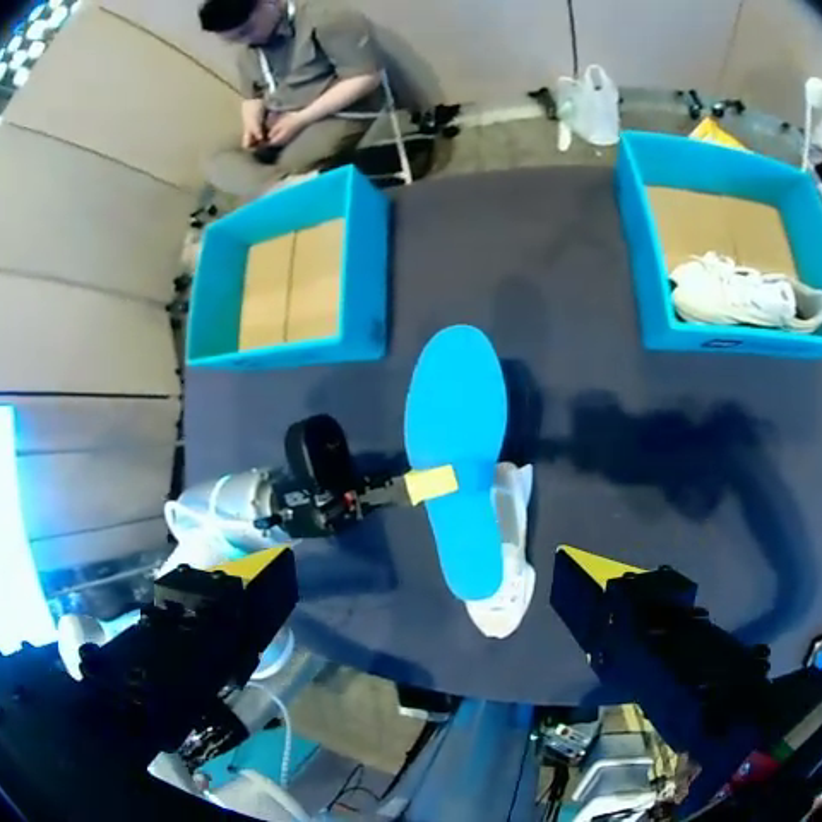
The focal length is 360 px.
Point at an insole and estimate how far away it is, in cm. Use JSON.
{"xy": [456, 410], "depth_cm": 30.4}
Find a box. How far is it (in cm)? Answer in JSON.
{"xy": [288, 291], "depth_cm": 65.5}
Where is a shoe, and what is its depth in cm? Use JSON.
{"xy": [718, 291], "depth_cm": 34.9}
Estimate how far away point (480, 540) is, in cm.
30.5
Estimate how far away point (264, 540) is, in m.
0.340
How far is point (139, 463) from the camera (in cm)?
150.6
